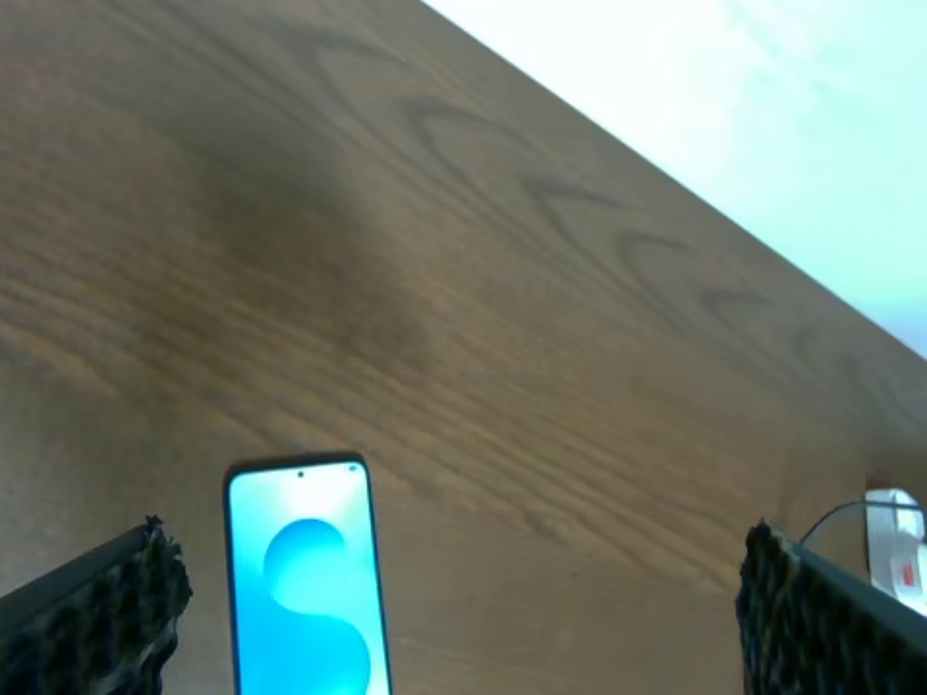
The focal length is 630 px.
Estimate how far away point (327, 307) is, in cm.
36.5
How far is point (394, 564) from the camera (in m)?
0.35
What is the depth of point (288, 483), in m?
0.32
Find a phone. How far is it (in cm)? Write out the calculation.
Position in the image: (298, 500)
Edge pixels: (227, 582), (378, 572)
Size in the image = sqrt((378 - 227)^2 + (582 - 572)^2) = 151 px
Actual size ≈ 7.5 cm
Depth = focal length * actual size / size in the image = 630 * 7.5 / 151 = 31.3 cm
